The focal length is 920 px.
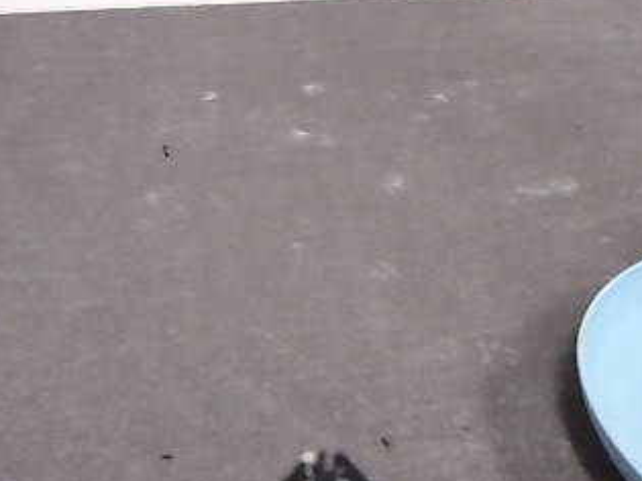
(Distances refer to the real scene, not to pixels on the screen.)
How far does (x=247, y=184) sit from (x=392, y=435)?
0.205m

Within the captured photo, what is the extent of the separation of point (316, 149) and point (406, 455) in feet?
0.829

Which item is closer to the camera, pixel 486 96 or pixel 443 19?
pixel 486 96

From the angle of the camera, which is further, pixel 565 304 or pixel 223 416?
pixel 565 304

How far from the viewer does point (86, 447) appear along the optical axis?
0.309 meters

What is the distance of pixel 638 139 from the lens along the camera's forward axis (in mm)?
533

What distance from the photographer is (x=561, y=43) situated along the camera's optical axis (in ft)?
2.227

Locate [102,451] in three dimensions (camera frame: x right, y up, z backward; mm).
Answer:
(-73, -71, -307)

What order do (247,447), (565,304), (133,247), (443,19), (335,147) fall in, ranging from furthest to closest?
(443,19) → (335,147) → (133,247) → (565,304) → (247,447)

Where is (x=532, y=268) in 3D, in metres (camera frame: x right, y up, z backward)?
(0.094, -0.012, -0.411)

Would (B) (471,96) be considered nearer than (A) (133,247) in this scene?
No

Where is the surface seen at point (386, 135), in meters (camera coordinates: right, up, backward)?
(0.038, 0.061, -0.541)

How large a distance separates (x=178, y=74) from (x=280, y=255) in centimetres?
24.9

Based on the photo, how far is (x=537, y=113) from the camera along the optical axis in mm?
568

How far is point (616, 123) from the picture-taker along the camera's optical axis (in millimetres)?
554

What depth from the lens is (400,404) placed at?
1.078 feet

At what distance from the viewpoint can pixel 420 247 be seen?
0.426 meters

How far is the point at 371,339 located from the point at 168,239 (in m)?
0.122

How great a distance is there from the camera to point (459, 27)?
2.344 ft

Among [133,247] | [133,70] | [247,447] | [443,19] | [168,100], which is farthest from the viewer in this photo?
[443,19]

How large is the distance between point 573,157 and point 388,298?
0.586 ft

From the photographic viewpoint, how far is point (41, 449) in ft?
1.011

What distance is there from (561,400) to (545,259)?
0.329 feet
